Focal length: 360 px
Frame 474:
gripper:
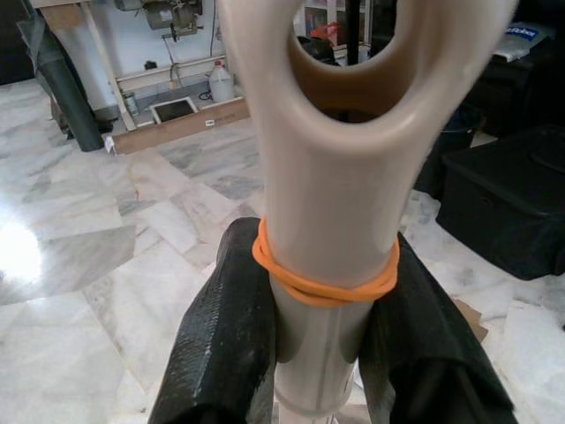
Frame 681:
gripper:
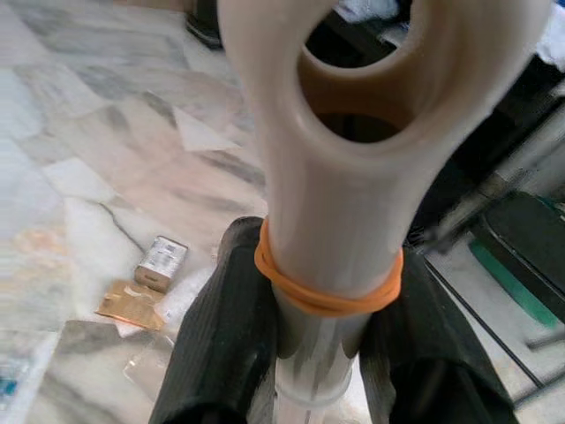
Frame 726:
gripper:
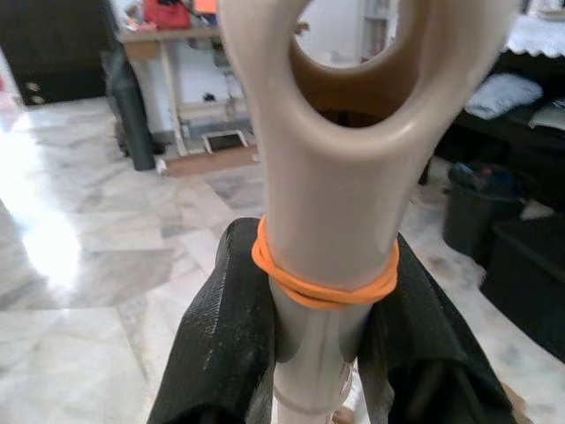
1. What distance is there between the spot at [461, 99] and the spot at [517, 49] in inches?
Estimated: 59.3 inches.
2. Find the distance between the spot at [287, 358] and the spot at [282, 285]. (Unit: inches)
Around 1.0 inches.
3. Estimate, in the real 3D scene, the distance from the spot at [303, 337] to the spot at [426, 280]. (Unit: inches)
It comes to 1.1 inches.
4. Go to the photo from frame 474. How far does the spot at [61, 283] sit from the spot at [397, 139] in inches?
Roughly 52.6 inches.
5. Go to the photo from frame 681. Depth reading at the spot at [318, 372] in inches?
It's roughly 3.2 inches from the lens.
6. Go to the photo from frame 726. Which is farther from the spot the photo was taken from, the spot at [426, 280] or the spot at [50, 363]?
Probably the spot at [50, 363].
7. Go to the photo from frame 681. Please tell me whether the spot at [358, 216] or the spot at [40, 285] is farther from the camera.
The spot at [40, 285], by depth.
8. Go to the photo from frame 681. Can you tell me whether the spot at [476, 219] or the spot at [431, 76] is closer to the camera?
The closer one is the spot at [431, 76].
